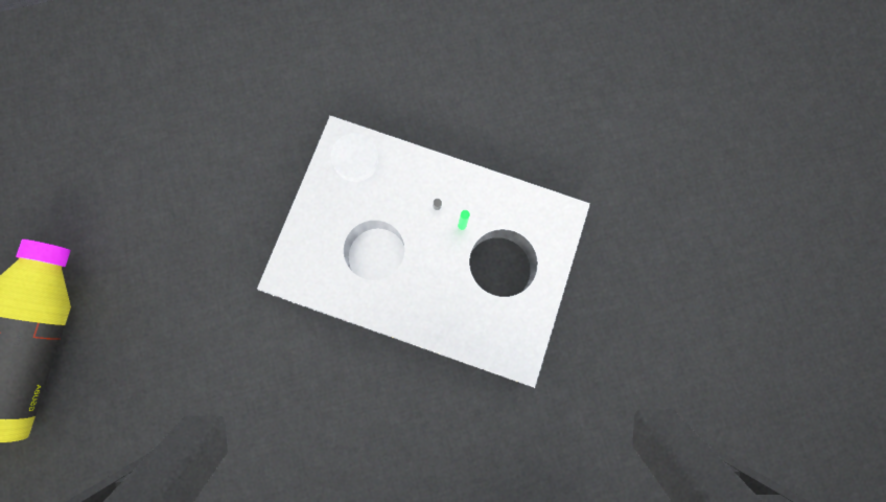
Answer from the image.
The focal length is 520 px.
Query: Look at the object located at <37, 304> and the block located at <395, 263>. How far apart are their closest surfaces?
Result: 140 millimetres
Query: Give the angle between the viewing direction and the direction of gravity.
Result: 11°
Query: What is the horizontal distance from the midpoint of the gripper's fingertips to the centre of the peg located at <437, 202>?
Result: 129 millimetres
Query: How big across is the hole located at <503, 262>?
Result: 52 millimetres
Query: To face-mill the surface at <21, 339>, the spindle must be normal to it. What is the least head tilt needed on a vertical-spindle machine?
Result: 45°
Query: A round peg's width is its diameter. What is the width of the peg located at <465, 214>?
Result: 7 millimetres
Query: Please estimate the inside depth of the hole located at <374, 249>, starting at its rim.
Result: 28 millimetres
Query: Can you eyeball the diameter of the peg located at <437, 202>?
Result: 7 millimetres
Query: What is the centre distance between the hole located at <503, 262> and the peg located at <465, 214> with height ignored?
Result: 42 millimetres
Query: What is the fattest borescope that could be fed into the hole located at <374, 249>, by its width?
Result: 46 millimetres
